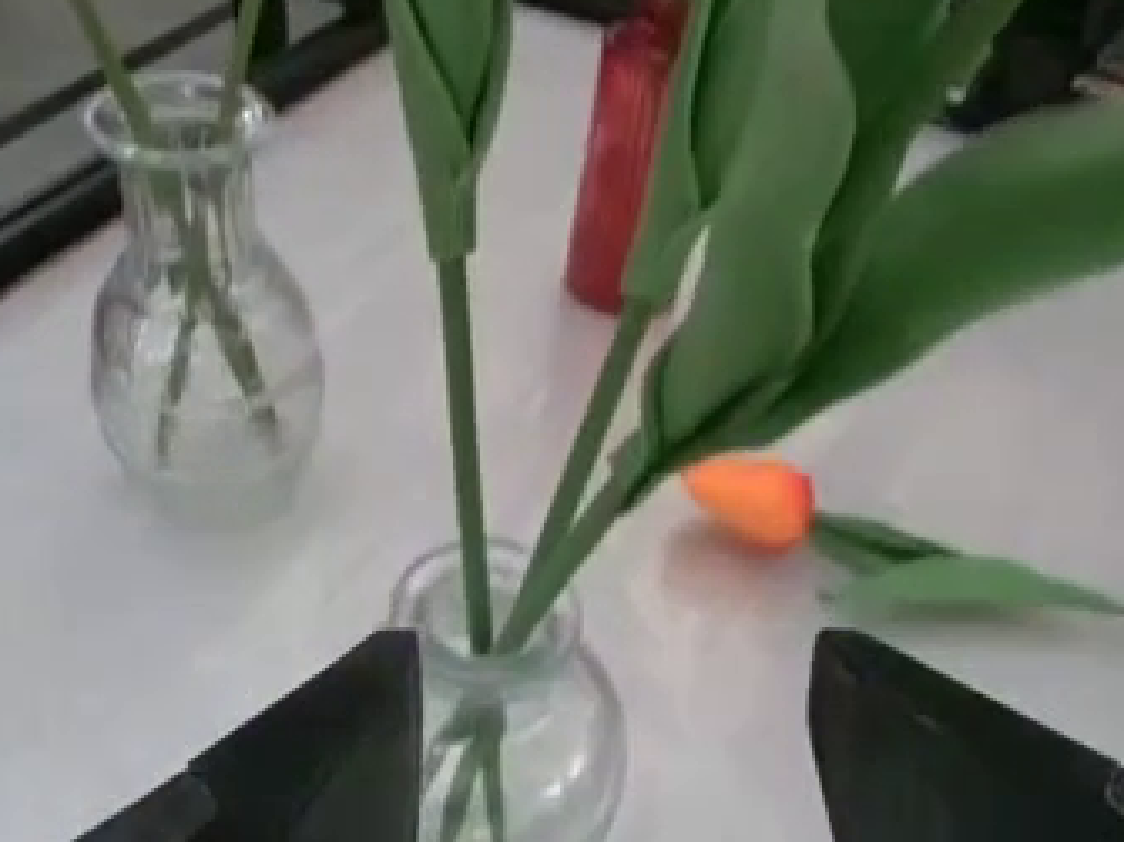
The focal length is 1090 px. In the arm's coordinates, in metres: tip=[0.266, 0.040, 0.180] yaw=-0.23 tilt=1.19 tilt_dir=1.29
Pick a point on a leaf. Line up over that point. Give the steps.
Leaf: at (1085, 182)
Spot straight below the gripper: below the image
Gap right in the image ≈ 0.043 m
Gap up in the image ≈ 0.036 m
Image right, in the arm's axes = (cos(yaw), sin(yaw)) = (cos(-0.23), sin(-0.23)) = (0.974, -0.228)
Image up, in the arm's axes = (-sin(yaw), cos(yaw)) = (0.228, 0.974)
Move = gap right × image right + gap up × image up = 0.043 × (0.974, -0.228) + 0.036 × (0.228, 0.974) = (0.050, 0.025) m
Goal = tip + move = (0.266, 0.040) + (0.050, 0.025) = (0.316, 0.065) m
Distance to move = √(0.050² + 0.025²) = 0.056 m
Lined up before moving (within 0.02 m)? 0.056 ≥ 0.02, so no
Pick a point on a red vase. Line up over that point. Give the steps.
Red vase: at (645, 35)
Spot straight below the gripper: below the image
Gap right in the image ≈ 0.044 m
Gap up in the image ≈ 0.351 m
Image right, in the arm's axes = (cos(yaw), sin(yaw)) = (cos(-0.23), sin(-0.23)) = (0.974, -0.228)
Image up, in the arm's axes = (-sin(yaw), cos(yaw)) = (0.228, 0.974)
Move = gap right × image right + gap up × image up = 0.044 × (0.974, -0.228) + 0.351 × (0.228, 0.974) = (0.123, 0.332) m
Goal = tip + move = (0.266, 0.040) + (0.123, 0.332) = (0.389, 0.372) m
Distance to move = √(0.123² + 0.332²) = 0.354 m
Lined up before moving (within 0.02 m)? 0.354 ≥ 0.02, so no
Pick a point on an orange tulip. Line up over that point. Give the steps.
Orange tulip: at (749, 491)
Spot straight below the gripper: below the image
Gap right in the image ≈ 0.087 m
Gap up in the image ≈ 0.203 m
Image right, in the arm's axes = (cos(yaw), sin(yaw)) = (cos(-0.23), sin(-0.23)) = (0.974, -0.228)
Image up, in the arm's axes = (-sin(yaw), cos(yaw)) = (0.228, 0.974)
Move = gap right × image right + gap up × image up = 0.087 × (0.974, -0.228) + 0.203 × (0.228, 0.974) = (0.131, 0.178) m
Goal = tip + move = (0.266, 0.040) + (0.131, 0.178) = (0.397, 0.218) m
Distance to move = √(0.131² + 0.178²) = 0.221 m
Lined up before moving (within 0.02 m)? 0.221 ≥ 0.02, so no
